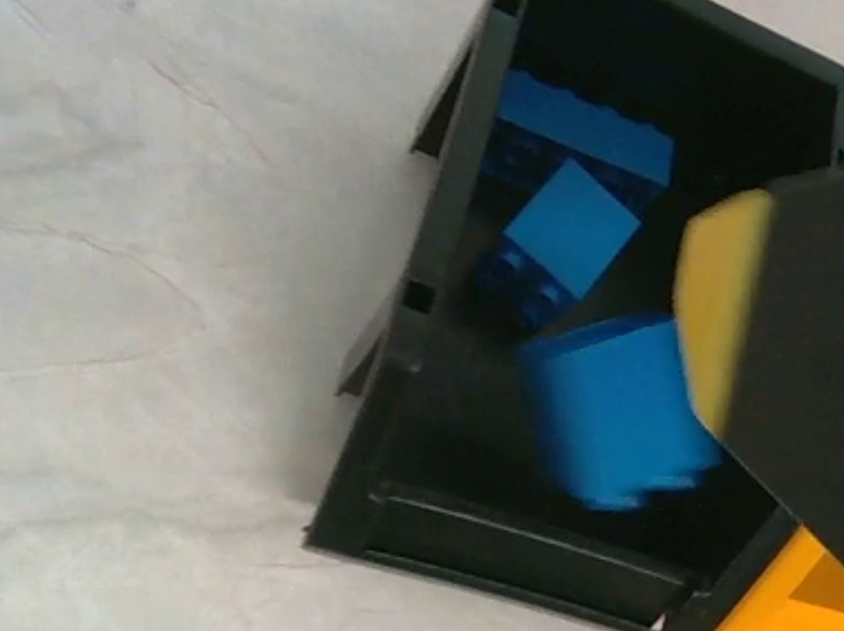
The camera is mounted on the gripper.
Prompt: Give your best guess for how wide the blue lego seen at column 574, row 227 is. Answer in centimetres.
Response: 3.1

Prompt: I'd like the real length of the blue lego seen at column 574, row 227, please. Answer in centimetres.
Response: 4.7

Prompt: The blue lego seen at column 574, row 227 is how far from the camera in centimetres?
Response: 27.5

